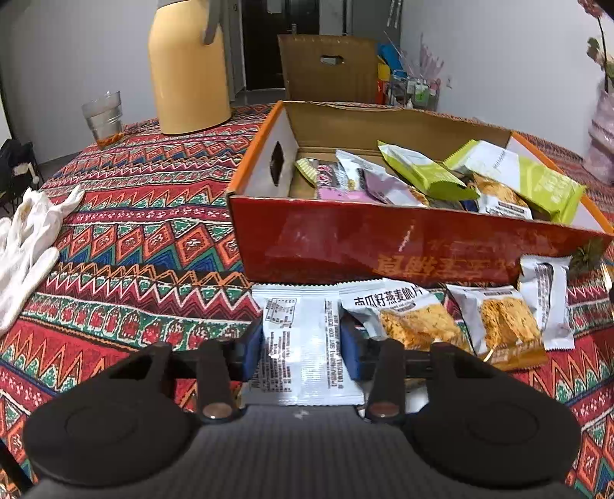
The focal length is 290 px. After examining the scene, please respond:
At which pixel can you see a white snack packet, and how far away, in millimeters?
(303, 338), 136 millimeters

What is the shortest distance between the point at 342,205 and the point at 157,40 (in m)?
0.46

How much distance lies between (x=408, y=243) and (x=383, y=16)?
3065mm

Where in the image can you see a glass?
(103, 117)

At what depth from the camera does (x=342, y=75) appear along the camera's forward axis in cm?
93.7

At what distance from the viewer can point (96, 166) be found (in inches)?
14.90

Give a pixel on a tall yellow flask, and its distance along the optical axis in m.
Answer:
(188, 69), 0.368 m

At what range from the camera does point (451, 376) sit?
2.81 inches

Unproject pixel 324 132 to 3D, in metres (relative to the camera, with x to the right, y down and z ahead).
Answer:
(0.027, -0.154, 0.334)

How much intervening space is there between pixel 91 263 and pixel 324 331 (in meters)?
0.22

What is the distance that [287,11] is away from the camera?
10.429ft

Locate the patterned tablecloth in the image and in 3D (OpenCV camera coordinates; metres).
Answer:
[127, 230], at (-0.174, -0.025, 0.245)

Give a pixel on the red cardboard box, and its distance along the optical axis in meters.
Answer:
(384, 246), 0.165 meters

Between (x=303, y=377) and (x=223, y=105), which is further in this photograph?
(x=223, y=105)

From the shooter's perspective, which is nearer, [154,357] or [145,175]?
[154,357]

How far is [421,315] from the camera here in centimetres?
14.9

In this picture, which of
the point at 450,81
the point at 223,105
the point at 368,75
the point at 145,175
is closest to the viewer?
the point at 145,175

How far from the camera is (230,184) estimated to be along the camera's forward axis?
0.16m

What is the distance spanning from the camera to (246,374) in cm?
10.0

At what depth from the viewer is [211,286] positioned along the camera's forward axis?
0.642 ft

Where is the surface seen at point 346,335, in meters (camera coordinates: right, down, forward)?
(0.019, 0.035, 0.123)

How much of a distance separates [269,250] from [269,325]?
0.05 m
